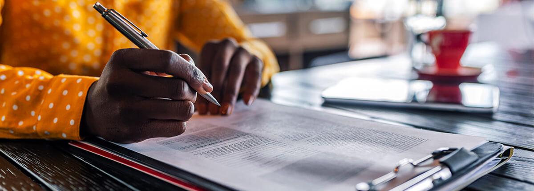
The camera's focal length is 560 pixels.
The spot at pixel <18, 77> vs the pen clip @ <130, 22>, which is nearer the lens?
the pen clip @ <130, 22>
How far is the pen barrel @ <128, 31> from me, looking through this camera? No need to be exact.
0.50 metres
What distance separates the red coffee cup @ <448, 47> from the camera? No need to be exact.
0.91 metres
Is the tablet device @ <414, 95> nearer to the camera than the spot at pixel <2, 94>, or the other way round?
the spot at pixel <2, 94>
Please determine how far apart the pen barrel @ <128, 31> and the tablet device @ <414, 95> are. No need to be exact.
0.43 metres
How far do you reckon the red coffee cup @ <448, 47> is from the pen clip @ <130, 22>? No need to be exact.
0.57 metres
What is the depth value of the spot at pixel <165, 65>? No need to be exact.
0.48 metres
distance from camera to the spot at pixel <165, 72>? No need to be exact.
0.49 metres
